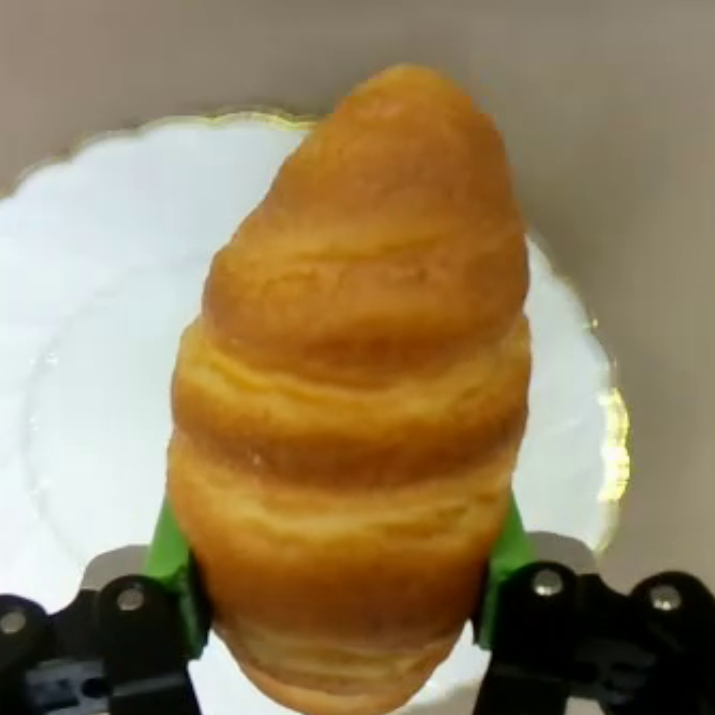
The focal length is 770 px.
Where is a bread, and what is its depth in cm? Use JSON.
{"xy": [350, 386], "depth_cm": 10.0}
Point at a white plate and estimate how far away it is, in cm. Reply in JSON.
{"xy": [54, 315], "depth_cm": 21.3}
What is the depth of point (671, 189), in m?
0.194
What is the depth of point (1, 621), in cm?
10.0
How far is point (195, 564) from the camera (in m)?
0.115
